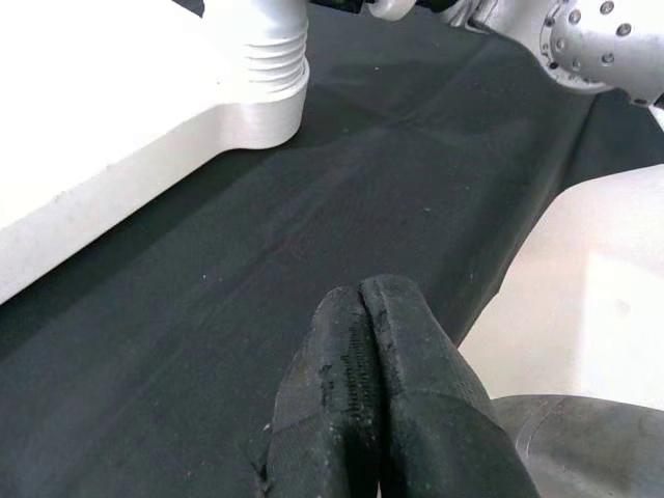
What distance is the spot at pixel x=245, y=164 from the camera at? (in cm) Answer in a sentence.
The spot at pixel x=245, y=164 lies at roughly 30.1 cm from the camera.
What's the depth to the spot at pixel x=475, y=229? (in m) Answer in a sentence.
In this image, the depth of the spot at pixel x=475, y=229 is roughly 0.296 m.
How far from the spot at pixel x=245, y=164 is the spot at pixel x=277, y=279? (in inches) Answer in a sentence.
A string stretched from the spot at pixel x=277, y=279 to the spot at pixel x=245, y=164 would measure 3.7 in.
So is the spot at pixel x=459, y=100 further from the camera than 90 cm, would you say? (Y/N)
N
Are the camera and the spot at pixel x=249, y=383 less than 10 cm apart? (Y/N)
N
